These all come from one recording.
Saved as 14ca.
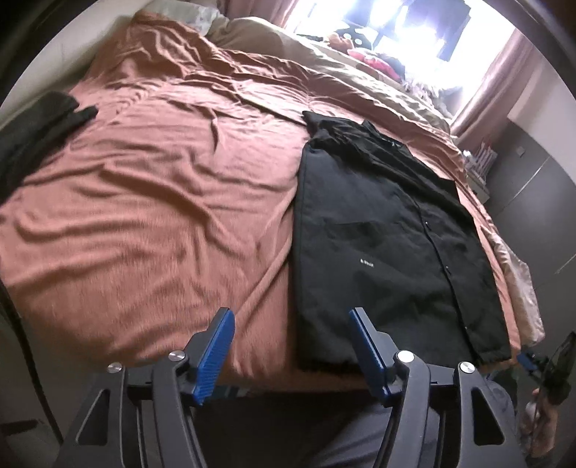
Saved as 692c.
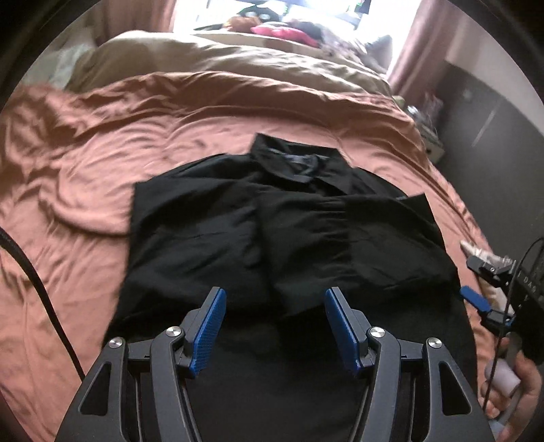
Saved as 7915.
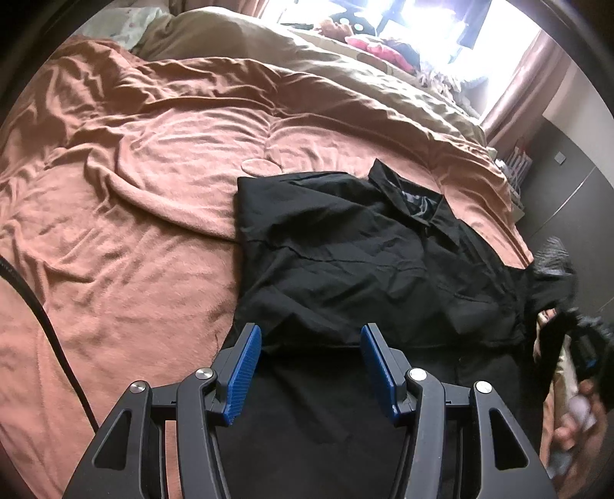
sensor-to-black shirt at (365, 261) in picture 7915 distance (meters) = 0.225
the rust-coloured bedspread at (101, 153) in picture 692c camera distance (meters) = 0.287
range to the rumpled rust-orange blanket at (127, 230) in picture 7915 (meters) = 0.180
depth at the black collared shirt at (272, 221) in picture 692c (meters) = 0.228
